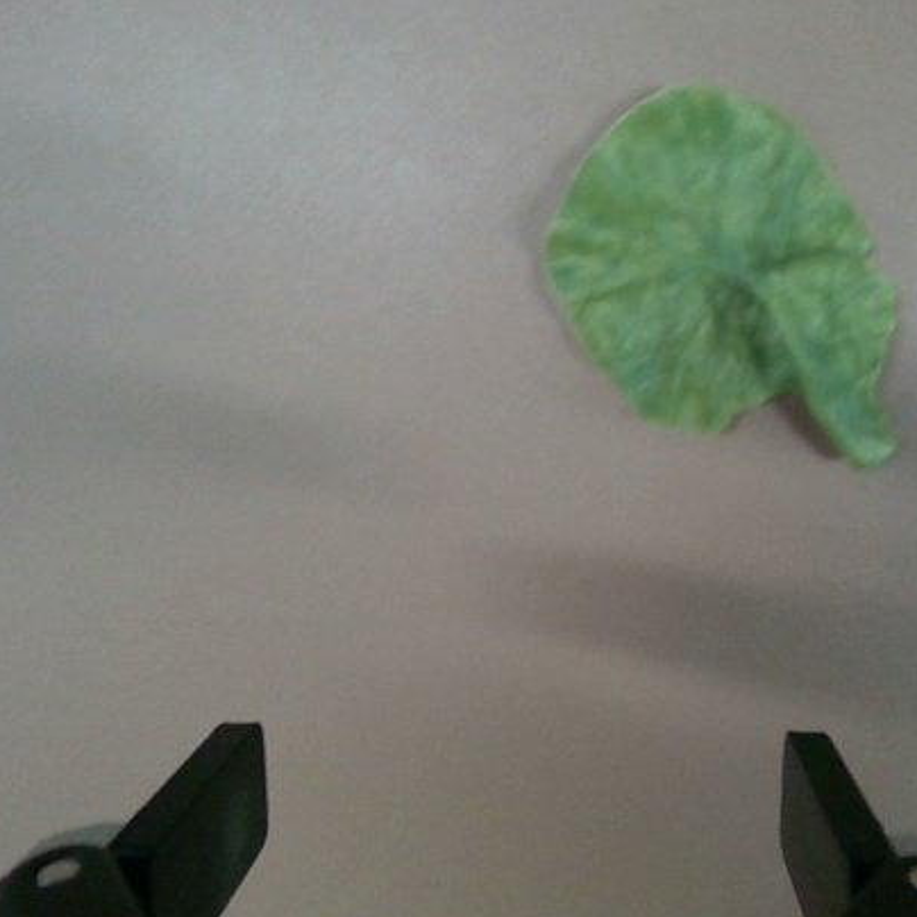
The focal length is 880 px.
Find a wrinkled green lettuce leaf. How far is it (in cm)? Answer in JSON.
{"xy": [713, 278], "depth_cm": 30.8}
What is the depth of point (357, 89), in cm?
30.7
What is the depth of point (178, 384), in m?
0.329
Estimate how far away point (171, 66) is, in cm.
30.8
